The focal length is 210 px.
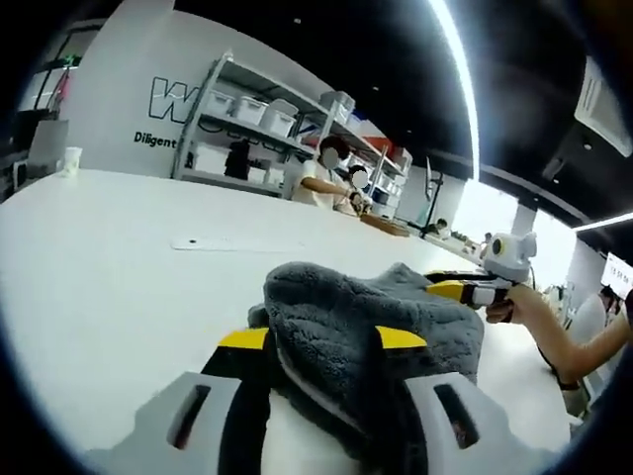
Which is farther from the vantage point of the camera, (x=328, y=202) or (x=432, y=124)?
(x=432, y=124)

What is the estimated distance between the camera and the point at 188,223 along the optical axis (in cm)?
31.2

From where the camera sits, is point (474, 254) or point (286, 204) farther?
point (474, 254)

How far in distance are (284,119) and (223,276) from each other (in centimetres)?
218.3

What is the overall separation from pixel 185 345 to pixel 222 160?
221.6 centimetres

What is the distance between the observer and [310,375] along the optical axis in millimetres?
96

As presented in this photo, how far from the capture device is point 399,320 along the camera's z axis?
5.02 inches

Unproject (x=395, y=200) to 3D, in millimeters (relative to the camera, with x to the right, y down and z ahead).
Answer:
(1749, -867, 4656)

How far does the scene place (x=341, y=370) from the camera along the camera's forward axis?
9.3cm

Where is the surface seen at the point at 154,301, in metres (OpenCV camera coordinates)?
(-0.136, 0.052, 0.127)

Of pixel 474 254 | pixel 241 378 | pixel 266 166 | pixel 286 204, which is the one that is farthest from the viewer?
pixel 474 254

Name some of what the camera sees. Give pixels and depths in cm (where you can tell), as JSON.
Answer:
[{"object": "white table", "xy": [109, 267]}, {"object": "white cup", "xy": [71, 158]}, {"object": "grey quilted towel", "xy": [366, 316], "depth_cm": 12.6}, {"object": "thin flat marker", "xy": [213, 243], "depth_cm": 27.5}]

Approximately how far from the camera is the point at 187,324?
12.5cm

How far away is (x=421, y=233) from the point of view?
207.5 cm

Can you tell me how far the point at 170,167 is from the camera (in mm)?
1811

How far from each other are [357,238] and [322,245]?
25.7 cm

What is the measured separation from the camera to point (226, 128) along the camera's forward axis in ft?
6.78

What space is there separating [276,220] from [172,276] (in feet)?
1.33
